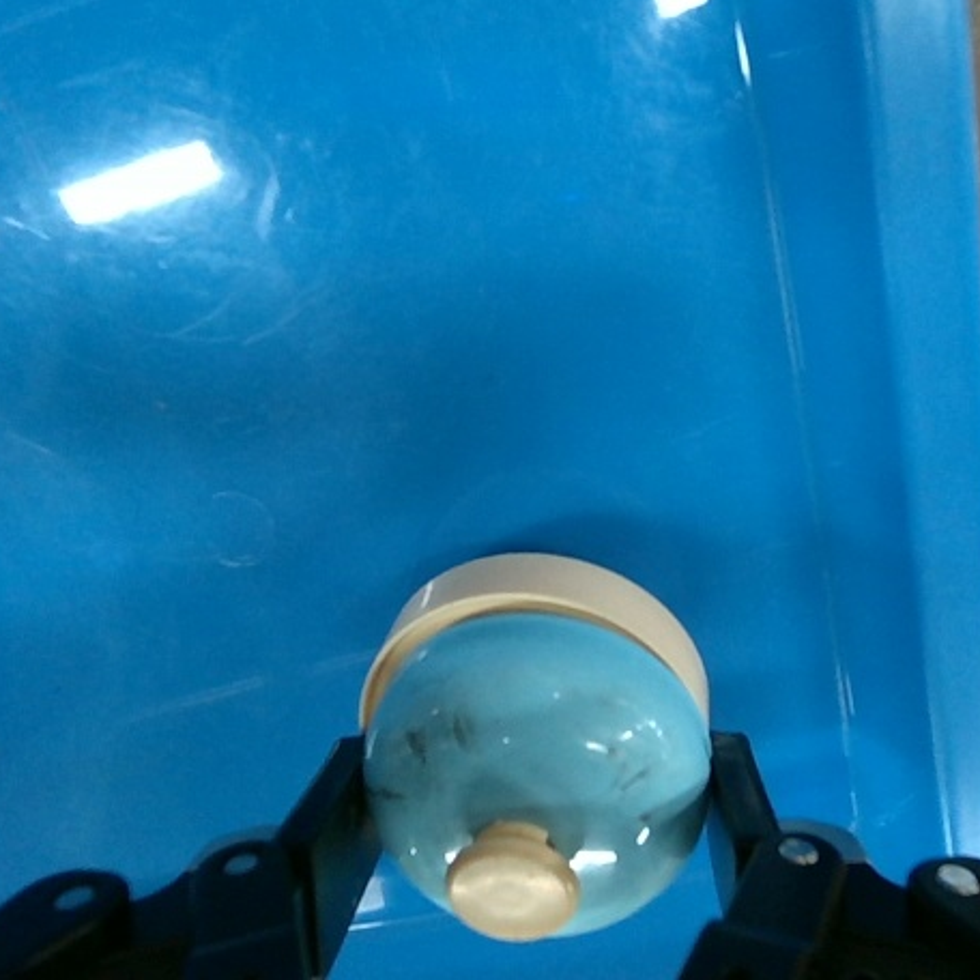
Q1. Which would the camera see as farther away: the light-blue bell at pixel (540,755) or the bright-blue tray at pixel (549,271)?
A1. The bright-blue tray

Q2. How far is the bright-blue tray at pixel (549,271) away from the light-blue bell at pixel (540,755)? Roughly is fine.
A2. 0.08 meters

Q3. Width of the light-blue bell at pixel (540,755) please. Roughly is fine.
A3. 0.06 meters

